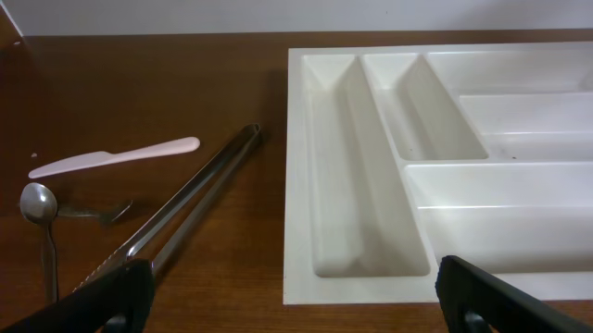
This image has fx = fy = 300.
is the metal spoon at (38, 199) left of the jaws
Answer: yep
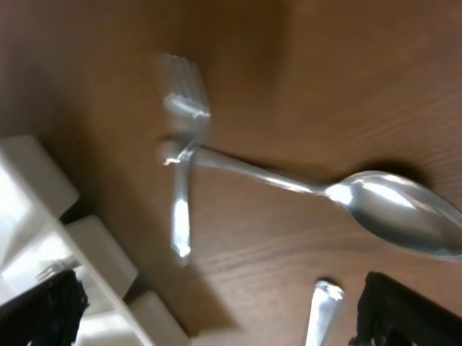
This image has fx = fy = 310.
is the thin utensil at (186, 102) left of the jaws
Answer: yep
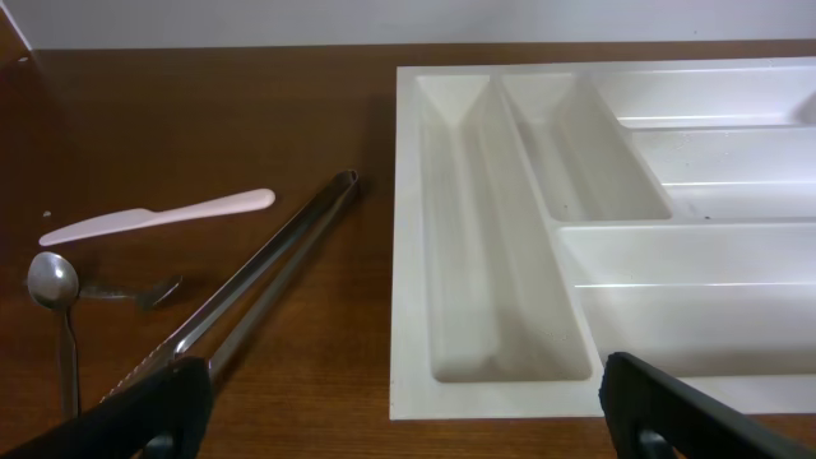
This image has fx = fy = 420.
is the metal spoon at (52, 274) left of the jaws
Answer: yep
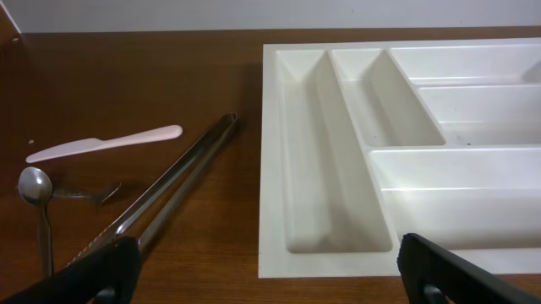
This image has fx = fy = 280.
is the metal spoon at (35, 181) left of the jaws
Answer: yep
